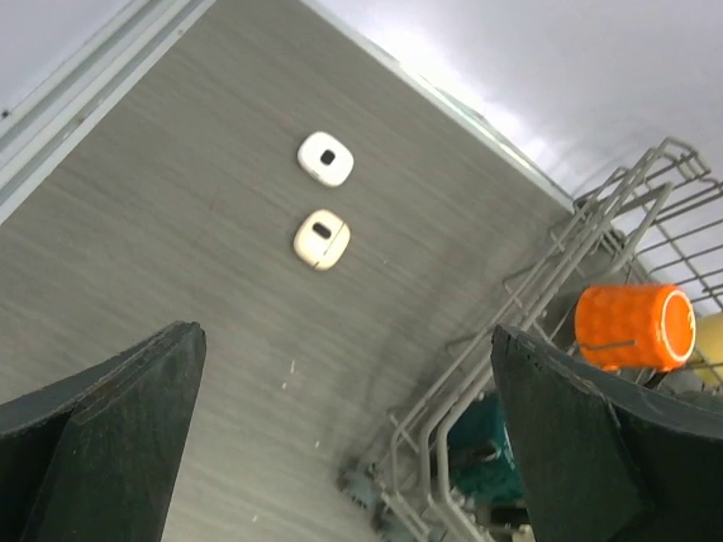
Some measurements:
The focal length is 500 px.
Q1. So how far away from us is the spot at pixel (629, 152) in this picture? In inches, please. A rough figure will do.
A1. 24 in

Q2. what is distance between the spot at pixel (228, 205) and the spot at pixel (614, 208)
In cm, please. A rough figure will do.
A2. 35 cm

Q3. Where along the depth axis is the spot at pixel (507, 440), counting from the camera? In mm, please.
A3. 356 mm

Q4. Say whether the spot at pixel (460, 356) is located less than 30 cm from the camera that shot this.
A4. no

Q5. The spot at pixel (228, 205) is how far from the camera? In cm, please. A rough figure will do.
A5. 44 cm

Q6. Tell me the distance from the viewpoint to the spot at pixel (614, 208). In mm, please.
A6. 446 mm

